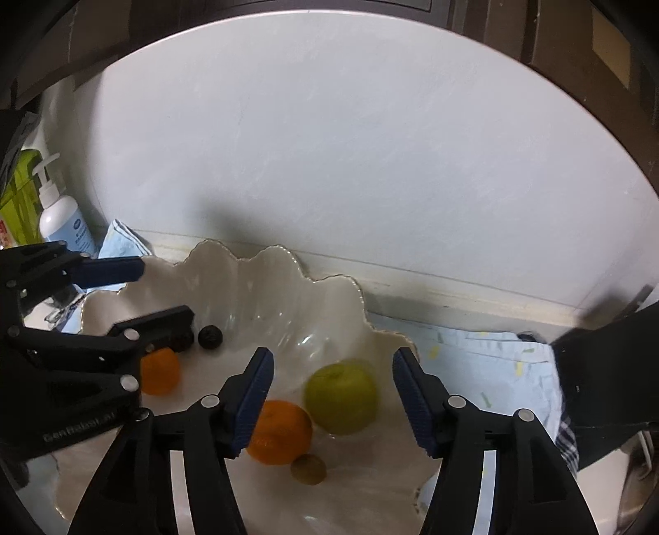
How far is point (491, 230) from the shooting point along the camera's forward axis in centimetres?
16.6

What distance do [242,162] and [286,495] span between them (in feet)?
0.767

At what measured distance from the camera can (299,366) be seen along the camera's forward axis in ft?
0.617

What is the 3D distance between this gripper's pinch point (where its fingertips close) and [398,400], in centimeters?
5.3

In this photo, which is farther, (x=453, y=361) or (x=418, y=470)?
(x=453, y=361)

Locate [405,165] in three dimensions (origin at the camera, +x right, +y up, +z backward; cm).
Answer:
(4.6, 7.5, -14.4)

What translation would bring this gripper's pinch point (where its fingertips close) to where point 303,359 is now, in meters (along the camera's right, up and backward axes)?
(-0.024, -0.022, -0.060)

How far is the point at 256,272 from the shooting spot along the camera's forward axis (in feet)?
0.656

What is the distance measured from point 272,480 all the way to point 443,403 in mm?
137

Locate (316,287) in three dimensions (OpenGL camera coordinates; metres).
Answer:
(-0.012, -0.003, -0.188)

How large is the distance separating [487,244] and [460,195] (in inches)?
2.06

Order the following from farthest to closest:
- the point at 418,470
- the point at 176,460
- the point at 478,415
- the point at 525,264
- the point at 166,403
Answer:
1. the point at 525,264
2. the point at 166,403
3. the point at 176,460
4. the point at 418,470
5. the point at 478,415

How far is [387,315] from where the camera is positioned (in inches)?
9.16

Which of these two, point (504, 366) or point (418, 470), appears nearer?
point (418, 470)

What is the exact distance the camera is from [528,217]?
149 mm

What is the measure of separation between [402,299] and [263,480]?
184 millimetres

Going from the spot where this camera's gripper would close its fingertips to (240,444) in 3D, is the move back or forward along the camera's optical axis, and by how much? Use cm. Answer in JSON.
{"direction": "back", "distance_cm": 6.2}

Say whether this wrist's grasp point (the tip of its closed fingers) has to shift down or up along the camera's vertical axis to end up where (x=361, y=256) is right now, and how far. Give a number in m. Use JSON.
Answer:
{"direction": "up", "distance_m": 0.058}

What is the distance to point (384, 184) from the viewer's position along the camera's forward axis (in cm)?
15.7

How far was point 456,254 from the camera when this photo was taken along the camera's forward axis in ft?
0.622

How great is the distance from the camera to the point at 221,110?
0.127 m

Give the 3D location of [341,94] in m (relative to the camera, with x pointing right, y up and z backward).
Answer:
(0.005, 0.108, -0.116)

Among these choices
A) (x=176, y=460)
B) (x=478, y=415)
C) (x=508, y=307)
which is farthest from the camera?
(x=508, y=307)

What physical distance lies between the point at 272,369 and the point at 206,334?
0.365 ft

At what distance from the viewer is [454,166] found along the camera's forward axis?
0.137m

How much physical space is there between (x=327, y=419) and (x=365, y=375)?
0.124ft
